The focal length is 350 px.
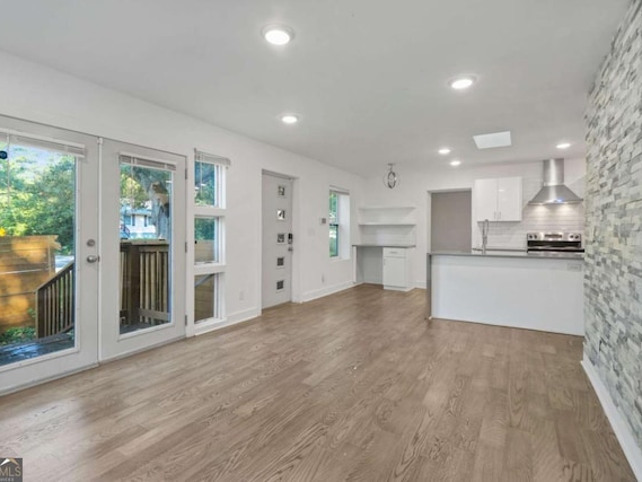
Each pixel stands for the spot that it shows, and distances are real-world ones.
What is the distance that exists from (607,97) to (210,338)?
4.12 m

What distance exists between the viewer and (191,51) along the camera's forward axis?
8.11 ft

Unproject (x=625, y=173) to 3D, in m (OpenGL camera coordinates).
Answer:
(1.80, 0.40, -2.12)

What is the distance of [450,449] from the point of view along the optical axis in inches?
76.8

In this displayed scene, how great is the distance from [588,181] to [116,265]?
4297 mm

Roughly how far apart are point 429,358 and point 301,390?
4.44 ft

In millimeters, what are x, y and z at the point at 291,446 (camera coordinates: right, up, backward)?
(-166, -1146, -1949)

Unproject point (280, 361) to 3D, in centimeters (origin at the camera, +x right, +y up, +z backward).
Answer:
(-38, -111, -320)

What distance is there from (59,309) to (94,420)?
1145 millimetres

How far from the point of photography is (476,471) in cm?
178

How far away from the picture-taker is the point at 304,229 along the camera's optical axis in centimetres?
593

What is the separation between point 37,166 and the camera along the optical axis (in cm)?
265

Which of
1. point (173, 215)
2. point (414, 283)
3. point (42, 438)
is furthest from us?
point (414, 283)

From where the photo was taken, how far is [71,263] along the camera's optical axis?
2881 millimetres

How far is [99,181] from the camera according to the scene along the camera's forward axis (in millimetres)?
3022

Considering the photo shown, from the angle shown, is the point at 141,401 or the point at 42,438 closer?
the point at 42,438

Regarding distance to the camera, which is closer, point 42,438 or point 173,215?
point 42,438

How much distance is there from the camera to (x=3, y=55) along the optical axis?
246 cm

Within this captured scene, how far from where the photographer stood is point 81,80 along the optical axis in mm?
2887

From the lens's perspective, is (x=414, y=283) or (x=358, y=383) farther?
(x=414, y=283)

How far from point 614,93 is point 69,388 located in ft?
14.4

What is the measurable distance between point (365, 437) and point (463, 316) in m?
3.17

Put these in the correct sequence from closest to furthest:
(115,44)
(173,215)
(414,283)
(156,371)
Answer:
(115,44)
(156,371)
(173,215)
(414,283)
